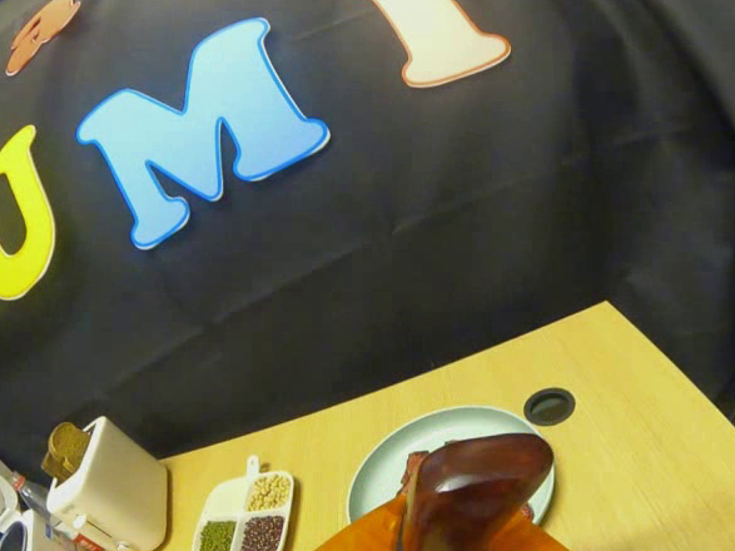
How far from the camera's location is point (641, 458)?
0.256 m

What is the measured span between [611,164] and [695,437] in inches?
17.47

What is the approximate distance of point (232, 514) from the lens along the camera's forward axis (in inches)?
15.89

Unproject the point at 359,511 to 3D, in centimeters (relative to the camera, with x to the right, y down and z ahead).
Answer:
(-1.7, 25.9, 33.2)

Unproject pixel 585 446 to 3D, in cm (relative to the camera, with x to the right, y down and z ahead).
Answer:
(20.0, 17.8, 30.3)

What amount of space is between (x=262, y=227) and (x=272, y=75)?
0.259 m

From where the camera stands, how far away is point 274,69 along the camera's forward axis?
507mm

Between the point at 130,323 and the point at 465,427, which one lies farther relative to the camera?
the point at 130,323

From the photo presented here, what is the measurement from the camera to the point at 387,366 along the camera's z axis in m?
0.638

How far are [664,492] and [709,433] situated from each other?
0.082 m

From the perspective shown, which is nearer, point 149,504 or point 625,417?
point 625,417

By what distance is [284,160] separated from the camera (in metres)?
0.548

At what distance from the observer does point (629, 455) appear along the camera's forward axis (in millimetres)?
267

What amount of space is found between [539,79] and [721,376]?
716 mm

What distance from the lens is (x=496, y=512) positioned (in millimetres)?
67

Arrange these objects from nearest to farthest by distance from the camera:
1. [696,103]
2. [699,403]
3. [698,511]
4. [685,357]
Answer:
1. [698,511]
2. [699,403]
3. [696,103]
4. [685,357]

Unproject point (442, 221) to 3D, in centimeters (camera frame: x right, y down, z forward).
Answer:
(10.4, -8.9, 56.2)

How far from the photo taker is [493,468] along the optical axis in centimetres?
6.8

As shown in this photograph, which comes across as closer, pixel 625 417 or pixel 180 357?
pixel 625 417

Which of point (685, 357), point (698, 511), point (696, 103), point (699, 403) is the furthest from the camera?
point (685, 357)

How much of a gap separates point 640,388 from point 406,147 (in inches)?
17.80

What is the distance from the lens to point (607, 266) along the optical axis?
1.842 ft

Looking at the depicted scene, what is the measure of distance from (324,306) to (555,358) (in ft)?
1.124
